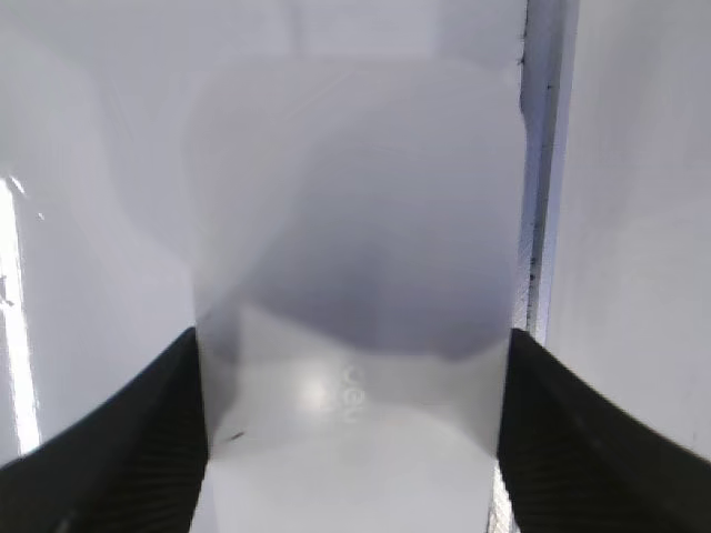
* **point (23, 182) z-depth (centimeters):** 20.6
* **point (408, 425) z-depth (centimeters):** 11.1
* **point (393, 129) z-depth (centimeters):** 9.8
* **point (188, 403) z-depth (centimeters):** 9.7
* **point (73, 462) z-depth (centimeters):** 7.1
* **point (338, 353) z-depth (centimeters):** 10.5
